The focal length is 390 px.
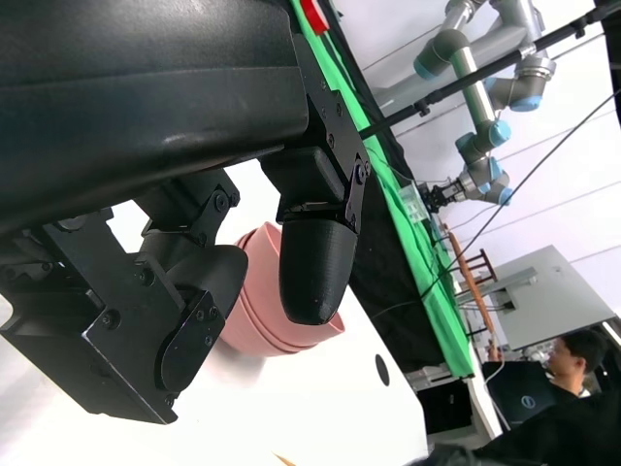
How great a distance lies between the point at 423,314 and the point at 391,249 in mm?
230

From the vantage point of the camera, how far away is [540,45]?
34.18 inches

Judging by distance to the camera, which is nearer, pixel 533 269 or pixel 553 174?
pixel 533 269

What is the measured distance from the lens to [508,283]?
5.396 feet

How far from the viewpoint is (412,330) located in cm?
115.1

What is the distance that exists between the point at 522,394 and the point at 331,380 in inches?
53.47

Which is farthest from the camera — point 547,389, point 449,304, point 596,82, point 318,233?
point 596,82

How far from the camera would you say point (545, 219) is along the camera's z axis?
2.166 metres

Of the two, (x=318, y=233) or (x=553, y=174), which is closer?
(x=318, y=233)

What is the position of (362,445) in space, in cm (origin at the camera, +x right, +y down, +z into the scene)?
(6.2, 28.2, 50.8)

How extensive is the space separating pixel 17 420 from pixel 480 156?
1.426m

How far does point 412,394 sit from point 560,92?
183.9 centimetres

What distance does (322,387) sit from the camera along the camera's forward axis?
0.476 metres

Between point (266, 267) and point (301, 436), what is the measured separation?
0.680 feet

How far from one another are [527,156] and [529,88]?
1.674 ft

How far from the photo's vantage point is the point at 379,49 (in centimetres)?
210.9

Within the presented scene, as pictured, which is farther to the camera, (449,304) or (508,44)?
(508,44)

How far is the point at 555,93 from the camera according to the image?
1.927m

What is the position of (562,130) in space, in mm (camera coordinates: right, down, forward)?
(1287, -535, 1990)

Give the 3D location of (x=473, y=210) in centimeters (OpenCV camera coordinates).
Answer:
(88.8, -12.8, 215.5)

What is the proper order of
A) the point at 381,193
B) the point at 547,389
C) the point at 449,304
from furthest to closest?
1. the point at 547,389
2. the point at 449,304
3. the point at 381,193

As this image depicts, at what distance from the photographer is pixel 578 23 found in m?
0.881

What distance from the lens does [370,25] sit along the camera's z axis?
6.976 feet
